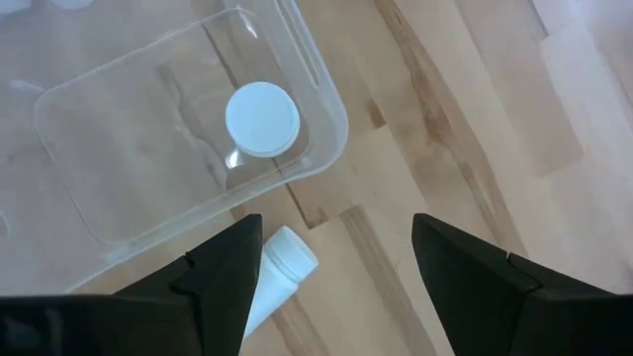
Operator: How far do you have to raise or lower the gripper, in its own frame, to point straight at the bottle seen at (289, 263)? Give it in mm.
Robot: The TCP, moving up or down in the end effector's frame to center on the bottle seen at (289, 263), needs to go 67 millimeters down.
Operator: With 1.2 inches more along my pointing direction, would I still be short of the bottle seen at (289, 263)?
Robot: Yep.
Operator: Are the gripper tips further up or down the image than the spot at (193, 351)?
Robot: The gripper tips are further up in the image.
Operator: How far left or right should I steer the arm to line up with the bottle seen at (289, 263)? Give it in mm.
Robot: I'd say 27 millimeters left.
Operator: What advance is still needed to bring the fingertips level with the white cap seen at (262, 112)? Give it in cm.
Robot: 6.6 centimeters in the pointing direction.
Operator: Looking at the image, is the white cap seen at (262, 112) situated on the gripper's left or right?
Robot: Left, judging by the image.
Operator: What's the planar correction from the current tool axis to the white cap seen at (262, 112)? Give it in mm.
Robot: The gripper should go 37 millimeters left and 29 millimeters up.
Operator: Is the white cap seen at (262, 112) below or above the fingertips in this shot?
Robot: The white cap seen at (262, 112) appears above the fingertips in the shot.
